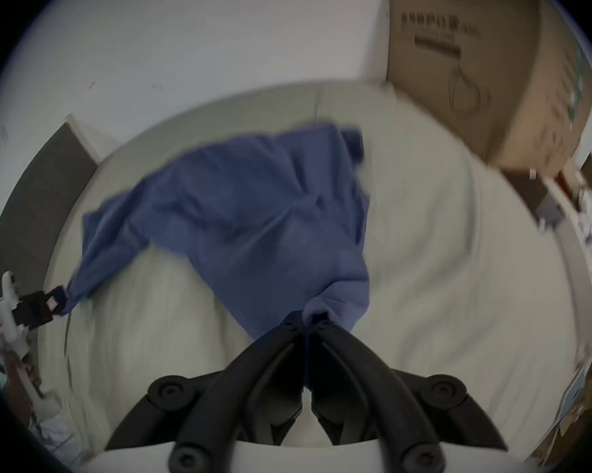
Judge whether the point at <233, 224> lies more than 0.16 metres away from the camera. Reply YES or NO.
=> YES
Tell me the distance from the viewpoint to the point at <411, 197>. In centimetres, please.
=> 20.9 centimetres or so.
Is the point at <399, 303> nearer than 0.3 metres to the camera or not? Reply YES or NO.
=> YES
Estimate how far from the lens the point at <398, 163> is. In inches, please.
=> Maybe 9.6 inches.
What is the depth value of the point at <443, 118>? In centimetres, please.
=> The depth is 33.3 centimetres.
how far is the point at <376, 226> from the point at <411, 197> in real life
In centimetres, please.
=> approx 7.1 centimetres
